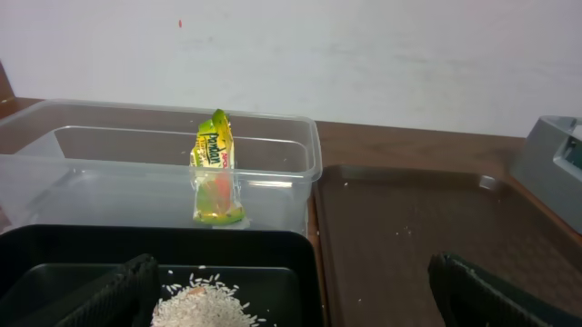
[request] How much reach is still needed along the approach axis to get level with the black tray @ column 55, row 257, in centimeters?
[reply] 13.6 centimeters
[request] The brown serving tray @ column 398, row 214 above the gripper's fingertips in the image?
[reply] yes
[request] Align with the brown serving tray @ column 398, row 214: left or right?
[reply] right
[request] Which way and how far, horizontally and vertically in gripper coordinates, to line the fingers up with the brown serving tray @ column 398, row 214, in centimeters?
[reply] right by 13.4 centimeters / down by 14.9 centimeters
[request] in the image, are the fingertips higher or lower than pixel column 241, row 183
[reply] lower
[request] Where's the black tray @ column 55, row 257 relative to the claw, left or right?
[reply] left
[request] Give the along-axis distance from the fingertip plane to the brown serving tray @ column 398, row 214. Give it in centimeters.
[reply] 23.6 centimeters
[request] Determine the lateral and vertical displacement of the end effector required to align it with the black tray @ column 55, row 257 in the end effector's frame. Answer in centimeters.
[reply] left by 22.2 centimeters / down by 12.7 centimeters
